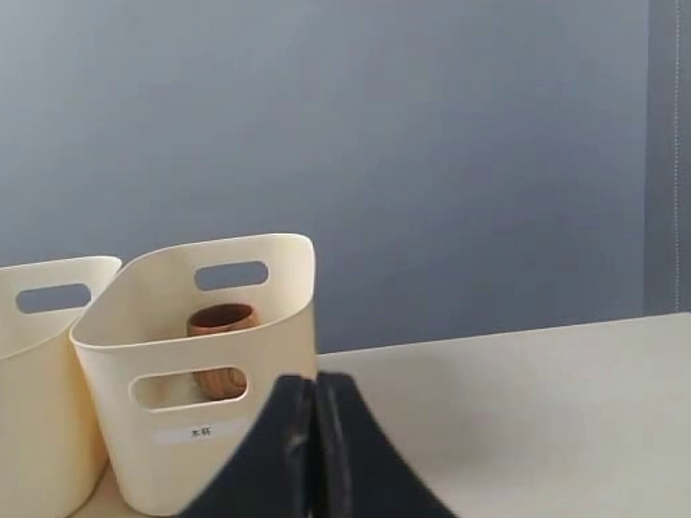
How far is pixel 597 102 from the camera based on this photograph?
3.071 ft

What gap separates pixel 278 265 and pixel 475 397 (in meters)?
0.226

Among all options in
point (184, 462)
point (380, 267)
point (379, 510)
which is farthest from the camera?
point (380, 267)

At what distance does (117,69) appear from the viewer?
884 mm

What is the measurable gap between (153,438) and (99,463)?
0.098 meters

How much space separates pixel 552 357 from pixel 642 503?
0.215 meters

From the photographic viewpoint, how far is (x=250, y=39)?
2.888 ft

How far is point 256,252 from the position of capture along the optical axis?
66.6 cm

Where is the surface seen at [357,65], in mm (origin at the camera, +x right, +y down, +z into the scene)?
(16, -265, 899)

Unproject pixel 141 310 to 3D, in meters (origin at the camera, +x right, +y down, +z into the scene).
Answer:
(-0.190, 0.048, 0.612)

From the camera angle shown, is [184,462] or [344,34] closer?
[184,462]

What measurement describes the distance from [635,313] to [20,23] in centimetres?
97.3

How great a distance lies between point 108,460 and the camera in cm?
54.6

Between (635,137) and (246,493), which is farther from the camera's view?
(635,137)

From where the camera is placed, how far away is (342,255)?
0.986 m

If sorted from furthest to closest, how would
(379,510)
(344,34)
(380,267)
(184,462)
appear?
(380,267) → (344,34) → (184,462) → (379,510)

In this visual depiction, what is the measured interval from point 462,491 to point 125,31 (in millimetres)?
715

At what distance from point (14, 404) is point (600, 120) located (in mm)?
821

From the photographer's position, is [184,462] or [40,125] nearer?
[184,462]

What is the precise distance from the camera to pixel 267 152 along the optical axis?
36.64 inches

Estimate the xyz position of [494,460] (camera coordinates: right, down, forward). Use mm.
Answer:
(112, 152, 511)

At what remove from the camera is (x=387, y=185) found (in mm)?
955

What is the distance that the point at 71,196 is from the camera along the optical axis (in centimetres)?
94.0
